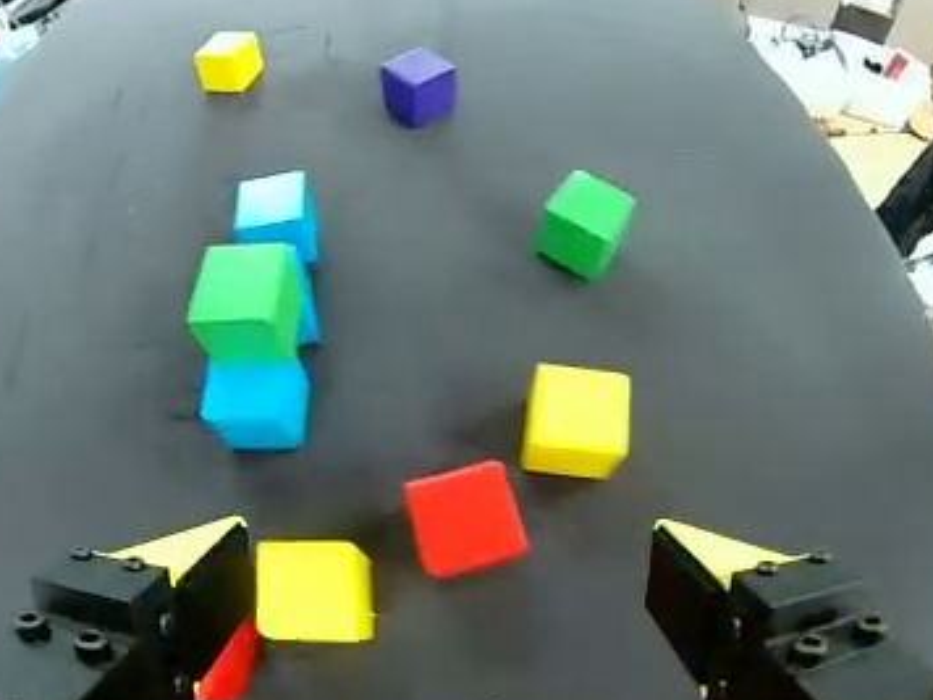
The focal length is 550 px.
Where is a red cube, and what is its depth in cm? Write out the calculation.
Position in the image: (467, 520)
Edges: (411, 535), (517, 506)
Size in pixels = √((517 - 411)² + (535 - 506)²) = 110 px
Real size ≈ 3.3 cm
Distance from the camera = focal length × real size / size in pixels = 550 × 3.3 / 110 = 16.5 cm
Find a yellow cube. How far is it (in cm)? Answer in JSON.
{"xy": [313, 591], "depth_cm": 14.5}
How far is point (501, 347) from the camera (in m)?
0.222
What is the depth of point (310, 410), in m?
0.208
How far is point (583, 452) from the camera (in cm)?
17.2
